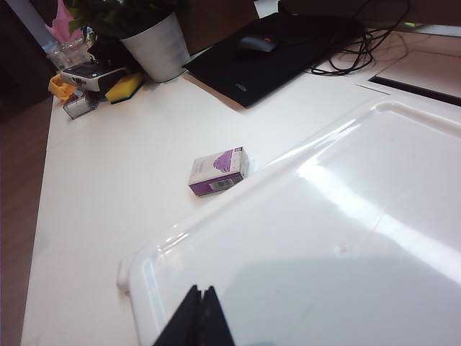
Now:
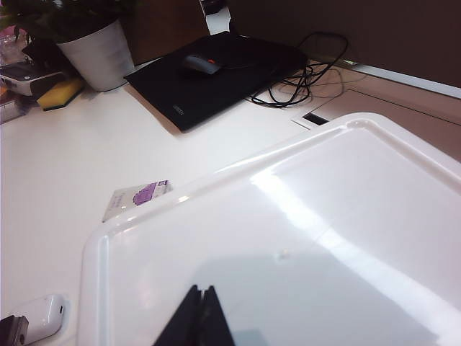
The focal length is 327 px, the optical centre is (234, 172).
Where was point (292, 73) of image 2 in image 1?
[352, 42]
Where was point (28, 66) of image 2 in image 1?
[94, 65]
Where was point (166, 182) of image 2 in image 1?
[241, 148]
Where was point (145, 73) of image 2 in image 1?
[202, 58]
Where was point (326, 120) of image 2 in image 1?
[393, 81]
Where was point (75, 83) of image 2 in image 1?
[136, 77]
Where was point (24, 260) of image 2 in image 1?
[120, 224]
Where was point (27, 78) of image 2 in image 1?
[94, 75]
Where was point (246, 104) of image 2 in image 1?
[307, 75]
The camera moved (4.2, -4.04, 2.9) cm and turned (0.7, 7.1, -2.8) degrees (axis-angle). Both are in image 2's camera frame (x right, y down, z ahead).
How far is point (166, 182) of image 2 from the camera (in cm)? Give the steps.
Match in image 1: (241, 148)
Lens distortion: small
With the camera's turn undone = (241, 148) rotated by (-0.7, -7.1, 2.8) degrees = (201, 151)
Parallax in x = 201 − 166 = 35 px
Pixels from centre = 201 − 234 = -33 px
Depth = (focal length × move right − pixels from centre × move ahead) / parallax = (327 × 4.2 − (-33) × 2.9) / 35 = (1373.4 − (-95.7)) / 35 = 1469.1 / 35 = 42.0 cm
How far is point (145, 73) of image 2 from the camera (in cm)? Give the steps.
Match in image 1: (202, 58)
Lens distortion: small
With the camera's turn undone = (202, 58) rotated by (-0.7, -7.1, 2.8) degrees = (166, 58)
Parallax in x = 166 − 145 = 21 px
Pixels from centre = 166 − 234 = -68 px
Depth = (focal length × move right − pixels from centre × move ahead) / parallax = (327 × 4.2 − (-68) × 2.9) / 21 = (1373.4 − (-197.2)) / 21 = 1570.6 / 21 = 74.8 cm
